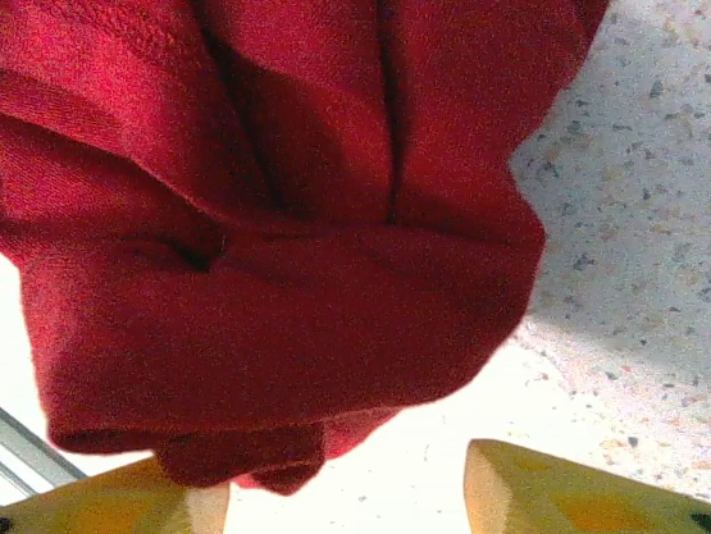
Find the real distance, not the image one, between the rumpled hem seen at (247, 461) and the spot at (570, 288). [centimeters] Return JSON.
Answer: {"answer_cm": 8.4}
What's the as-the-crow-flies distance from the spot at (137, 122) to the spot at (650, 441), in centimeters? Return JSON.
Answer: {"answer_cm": 13.4}
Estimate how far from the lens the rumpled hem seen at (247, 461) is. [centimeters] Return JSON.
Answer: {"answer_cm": 7.0}
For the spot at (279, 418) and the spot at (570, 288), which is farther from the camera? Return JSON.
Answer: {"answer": "spot at (570, 288)"}
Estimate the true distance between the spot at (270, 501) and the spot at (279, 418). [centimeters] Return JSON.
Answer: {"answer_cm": 12.2}
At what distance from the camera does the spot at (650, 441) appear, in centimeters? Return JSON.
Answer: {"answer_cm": 12.0}
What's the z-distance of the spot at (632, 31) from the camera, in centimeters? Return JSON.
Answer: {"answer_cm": 10.2}
